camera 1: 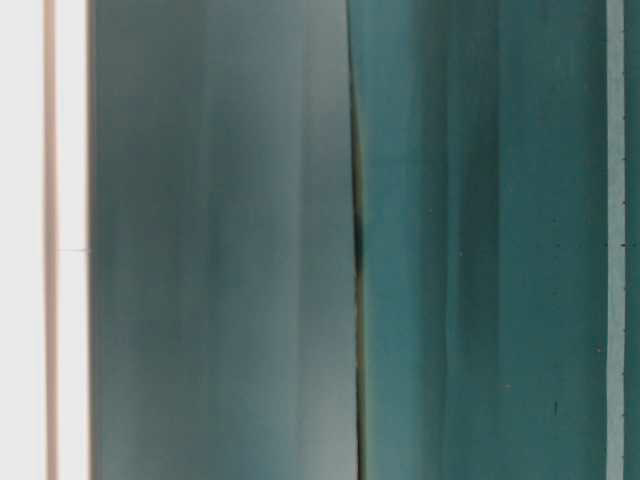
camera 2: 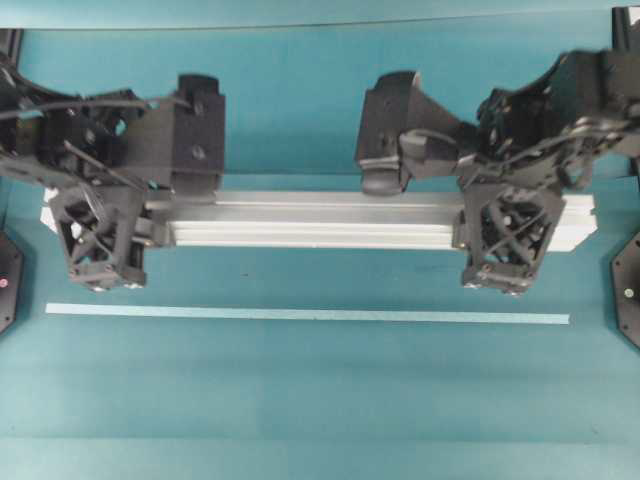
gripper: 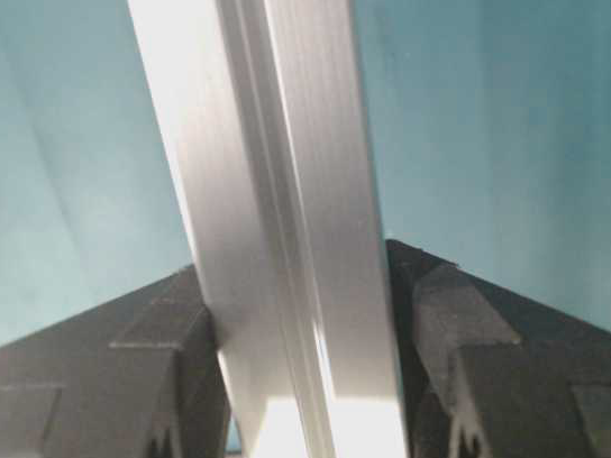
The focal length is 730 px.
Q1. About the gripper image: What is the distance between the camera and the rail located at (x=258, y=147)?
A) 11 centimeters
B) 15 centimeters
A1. A) 11 centimeters

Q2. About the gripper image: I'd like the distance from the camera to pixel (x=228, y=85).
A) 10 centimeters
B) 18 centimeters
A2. A) 10 centimeters

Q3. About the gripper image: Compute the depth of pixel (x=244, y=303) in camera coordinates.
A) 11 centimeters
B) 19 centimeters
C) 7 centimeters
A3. A) 11 centimeters

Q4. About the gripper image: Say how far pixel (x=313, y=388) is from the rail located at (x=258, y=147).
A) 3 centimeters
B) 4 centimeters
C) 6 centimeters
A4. B) 4 centimeters

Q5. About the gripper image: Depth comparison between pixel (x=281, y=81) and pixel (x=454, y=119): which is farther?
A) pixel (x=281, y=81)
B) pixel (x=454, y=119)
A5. B) pixel (x=454, y=119)

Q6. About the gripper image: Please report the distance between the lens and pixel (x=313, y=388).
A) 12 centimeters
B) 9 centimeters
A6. A) 12 centimeters

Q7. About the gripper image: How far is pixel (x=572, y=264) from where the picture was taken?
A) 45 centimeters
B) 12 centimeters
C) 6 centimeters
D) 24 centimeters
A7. A) 45 centimeters

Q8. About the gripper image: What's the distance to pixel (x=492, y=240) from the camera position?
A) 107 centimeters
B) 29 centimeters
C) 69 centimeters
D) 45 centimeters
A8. D) 45 centimeters

